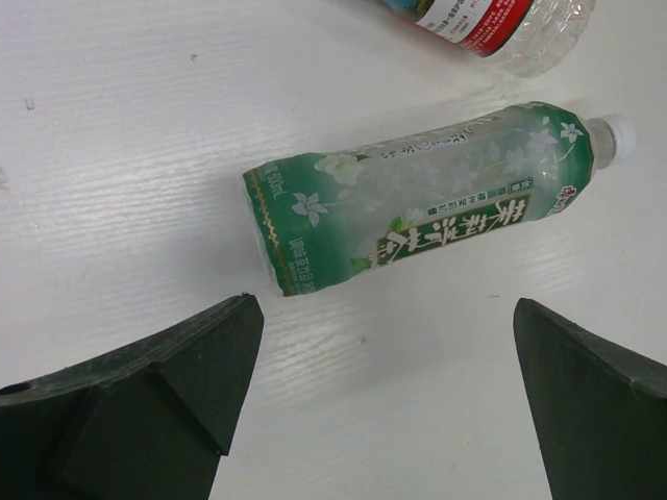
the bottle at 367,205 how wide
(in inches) 2.2 inches
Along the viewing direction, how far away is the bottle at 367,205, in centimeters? 19.8 centimeters
